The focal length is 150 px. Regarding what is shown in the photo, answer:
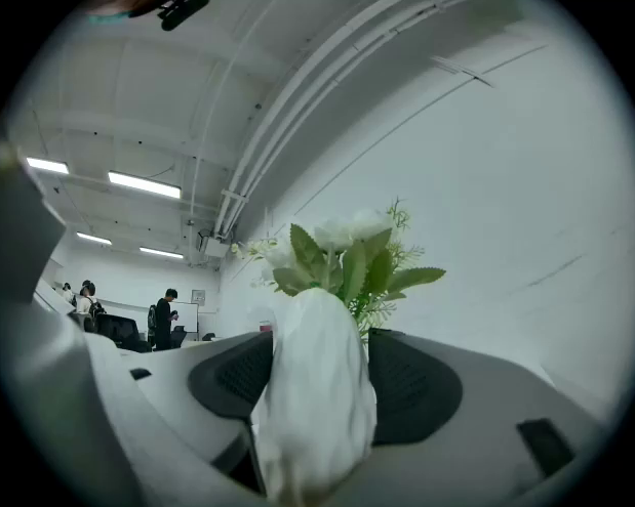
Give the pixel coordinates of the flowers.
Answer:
(344, 254)

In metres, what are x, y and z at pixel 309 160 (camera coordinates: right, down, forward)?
(-0.103, -1.144, 1.733)

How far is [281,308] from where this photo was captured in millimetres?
1594

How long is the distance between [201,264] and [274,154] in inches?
216.60

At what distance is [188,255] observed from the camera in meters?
4.50

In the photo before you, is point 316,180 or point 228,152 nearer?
point 316,180

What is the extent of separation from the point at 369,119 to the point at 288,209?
1.30m

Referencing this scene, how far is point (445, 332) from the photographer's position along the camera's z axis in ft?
1.72

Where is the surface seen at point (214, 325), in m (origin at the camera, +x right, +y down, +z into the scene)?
(-3.669, 2.564, 4.683)

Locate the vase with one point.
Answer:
(313, 394)

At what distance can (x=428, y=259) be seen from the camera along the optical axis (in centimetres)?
65.6

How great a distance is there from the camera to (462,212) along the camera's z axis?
21.77 inches

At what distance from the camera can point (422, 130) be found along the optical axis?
727 millimetres

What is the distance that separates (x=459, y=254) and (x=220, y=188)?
12.959ft

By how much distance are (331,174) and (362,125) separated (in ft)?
1.83

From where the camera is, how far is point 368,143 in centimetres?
106.3

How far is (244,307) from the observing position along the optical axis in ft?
8.39

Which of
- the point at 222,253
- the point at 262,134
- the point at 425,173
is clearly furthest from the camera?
the point at 222,253
